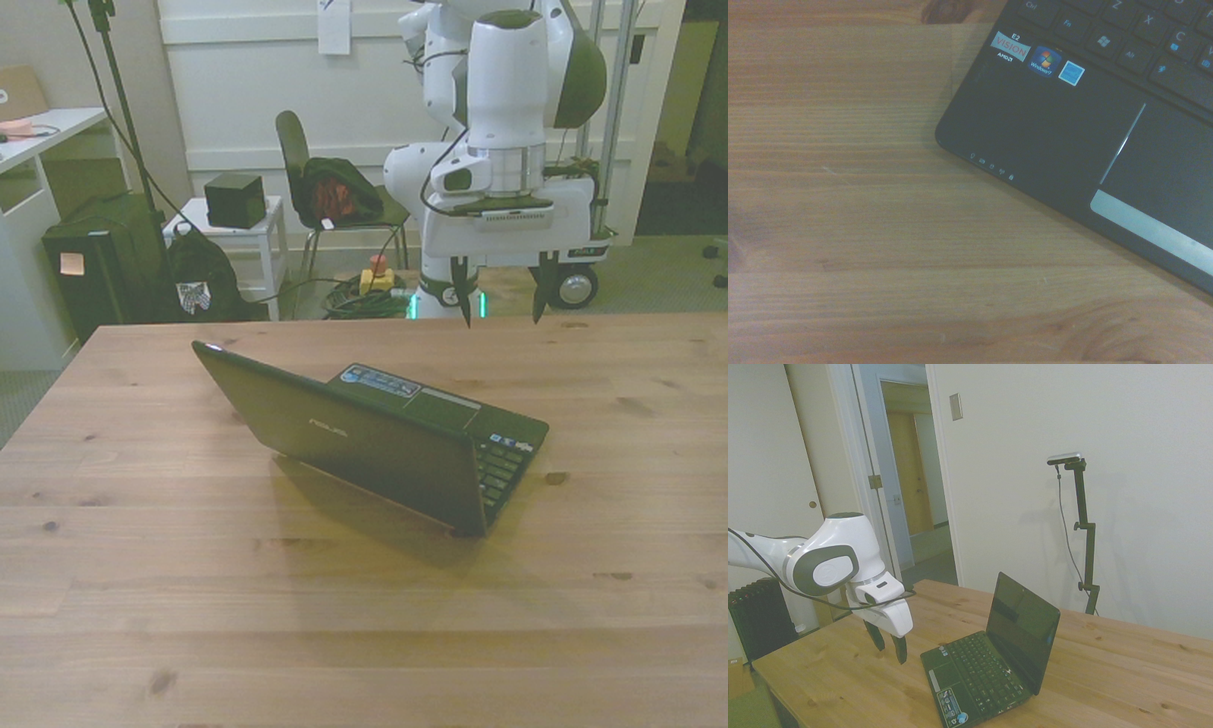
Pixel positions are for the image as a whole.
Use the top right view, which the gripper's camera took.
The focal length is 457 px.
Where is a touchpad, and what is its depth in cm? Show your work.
Pixel: (1168, 168)
Edges: (1155, 218), (1206, 125)
Size in the image = √((1206 - 1155)² + (218 - 125)²) = 106 px
Physical size ≈ 5.7 cm
Depth = focal length · physical size / size in the image = 457 · 5.7 / 106 = 24.6 cm
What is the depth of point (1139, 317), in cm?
23.9
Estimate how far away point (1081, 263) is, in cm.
24.4
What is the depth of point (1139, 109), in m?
0.248
